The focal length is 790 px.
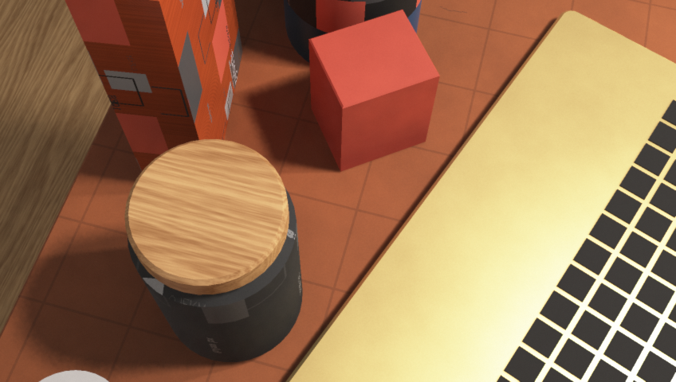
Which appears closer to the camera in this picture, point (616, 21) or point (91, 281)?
point (91, 281)

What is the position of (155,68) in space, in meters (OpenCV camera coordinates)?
(-0.083, -0.056, 0.360)

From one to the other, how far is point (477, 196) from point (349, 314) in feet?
0.34

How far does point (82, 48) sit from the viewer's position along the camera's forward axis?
138.7cm

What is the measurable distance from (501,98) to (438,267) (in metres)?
0.12

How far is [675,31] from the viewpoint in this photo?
0.53m

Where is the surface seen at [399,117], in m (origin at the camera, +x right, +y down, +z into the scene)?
(0.035, -0.041, 0.444)

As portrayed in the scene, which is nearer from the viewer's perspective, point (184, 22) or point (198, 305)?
point (198, 305)

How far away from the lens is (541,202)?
0.45m

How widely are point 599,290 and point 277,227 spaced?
19.8 cm

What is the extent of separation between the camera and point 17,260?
120.6 centimetres

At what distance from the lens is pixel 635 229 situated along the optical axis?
447 millimetres

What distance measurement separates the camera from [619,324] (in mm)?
421

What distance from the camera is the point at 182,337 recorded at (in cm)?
40.3

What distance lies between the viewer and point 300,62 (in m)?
0.51

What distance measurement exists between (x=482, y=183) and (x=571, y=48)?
0.12 metres

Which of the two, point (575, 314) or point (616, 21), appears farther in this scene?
point (616, 21)

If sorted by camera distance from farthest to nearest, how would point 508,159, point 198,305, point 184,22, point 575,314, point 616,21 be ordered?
point 616,21 > point 508,159 > point 575,314 > point 184,22 > point 198,305

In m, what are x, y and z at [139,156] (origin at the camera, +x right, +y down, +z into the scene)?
(-0.111, -0.019, 0.440)

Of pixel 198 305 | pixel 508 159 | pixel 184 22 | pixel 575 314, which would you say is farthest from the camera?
pixel 508 159

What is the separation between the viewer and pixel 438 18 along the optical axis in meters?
0.53

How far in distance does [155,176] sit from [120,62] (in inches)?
2.33

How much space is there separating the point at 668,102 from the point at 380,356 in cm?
24.0
